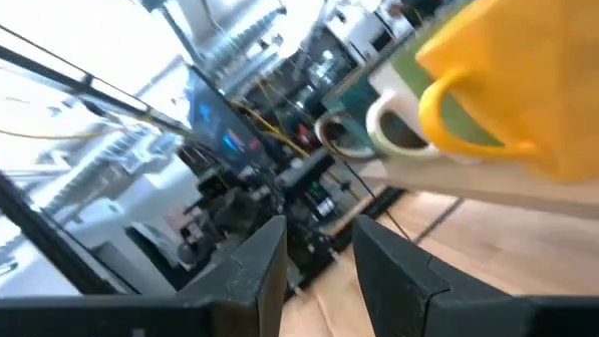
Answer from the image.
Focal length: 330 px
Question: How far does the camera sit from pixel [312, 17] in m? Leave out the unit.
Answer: 5.26

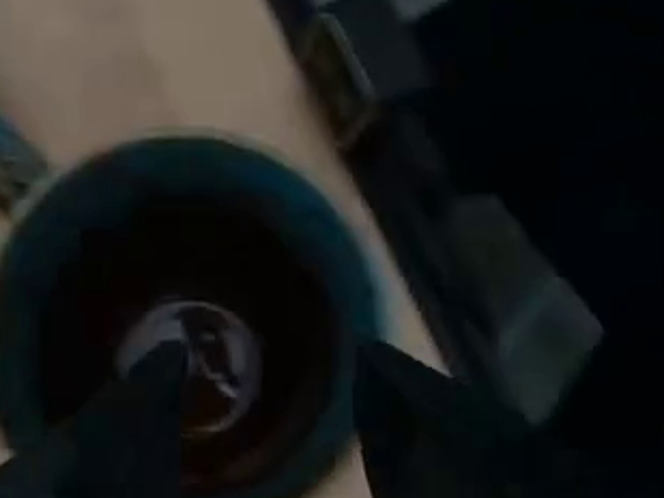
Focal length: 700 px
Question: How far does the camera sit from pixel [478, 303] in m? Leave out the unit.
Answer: 0.30

